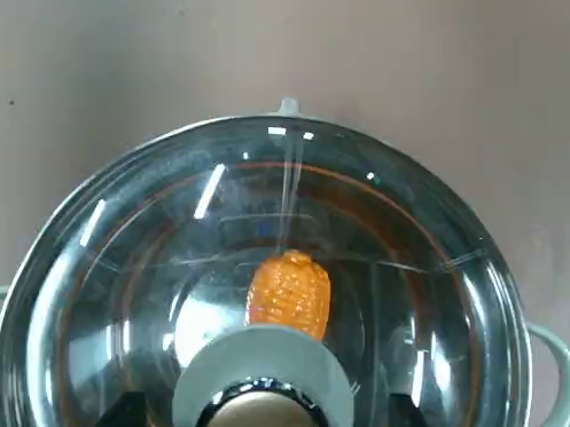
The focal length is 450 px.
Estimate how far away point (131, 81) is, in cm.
32.1
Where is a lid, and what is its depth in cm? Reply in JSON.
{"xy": [266, 273], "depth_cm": 25.4}
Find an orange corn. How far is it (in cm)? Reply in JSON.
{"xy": [289, 286], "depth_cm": 25.1}
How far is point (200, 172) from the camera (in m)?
0.216
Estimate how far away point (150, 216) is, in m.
0.220
